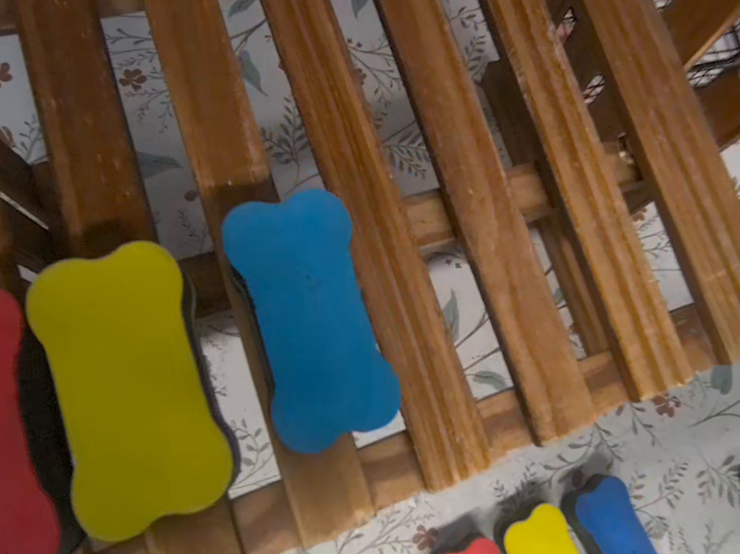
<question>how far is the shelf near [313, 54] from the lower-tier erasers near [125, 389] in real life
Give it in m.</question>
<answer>Roughly 0.119 m.</answer>
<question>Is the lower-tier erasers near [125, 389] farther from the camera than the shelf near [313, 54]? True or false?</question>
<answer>False</answer>
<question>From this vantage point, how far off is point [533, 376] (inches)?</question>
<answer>The camera is 6.7 in from point [533, 376].</answer>
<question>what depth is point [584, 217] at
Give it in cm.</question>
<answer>I'd say 18.3 cm.</answer>
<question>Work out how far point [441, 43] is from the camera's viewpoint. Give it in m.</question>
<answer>It's about 0.196 m away.</answer>
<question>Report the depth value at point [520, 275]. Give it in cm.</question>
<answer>Roughly 17.8 cm.</answer>
